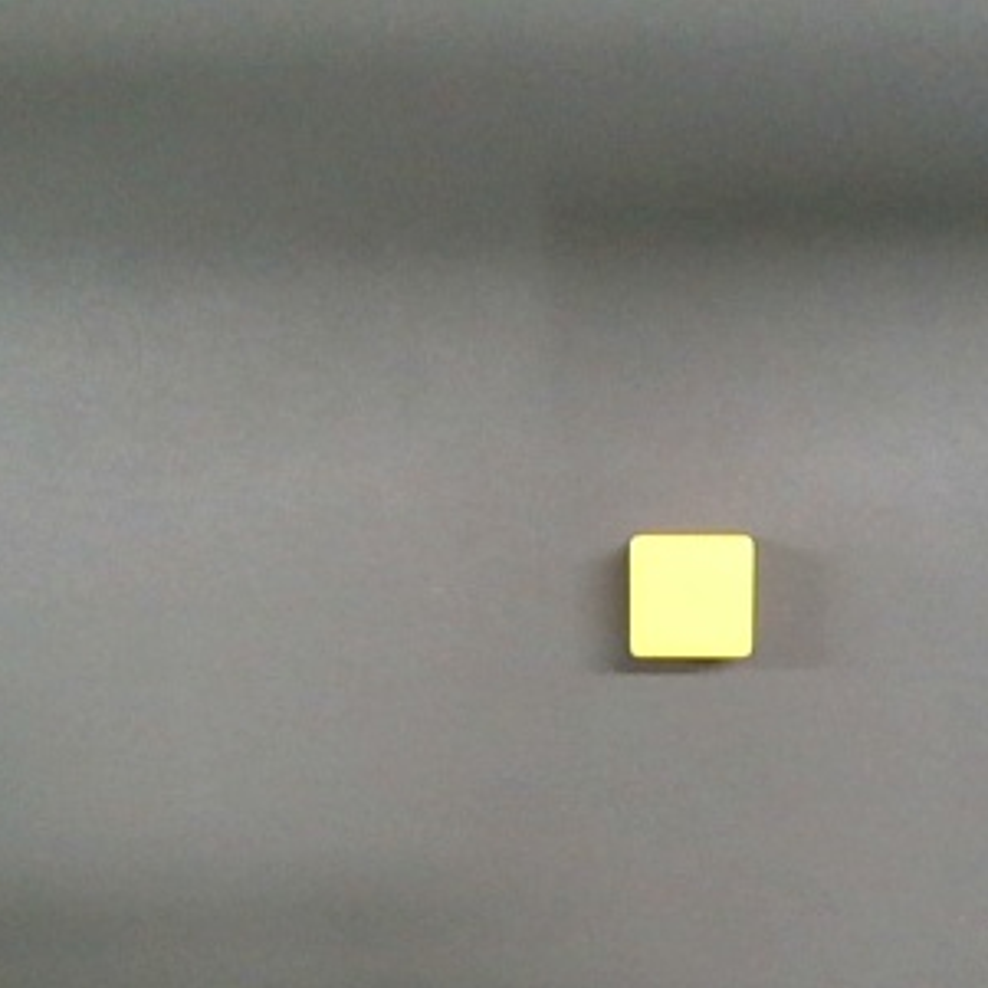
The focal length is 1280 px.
Q: Tell me the width of the block in the real world.
(1) 5 centimetres (2) 11 centimetres
A: (1)
Q: What's the camera depth reading for the block?
(1) 52 centimetres (2) 112 centimetres
A: (1)
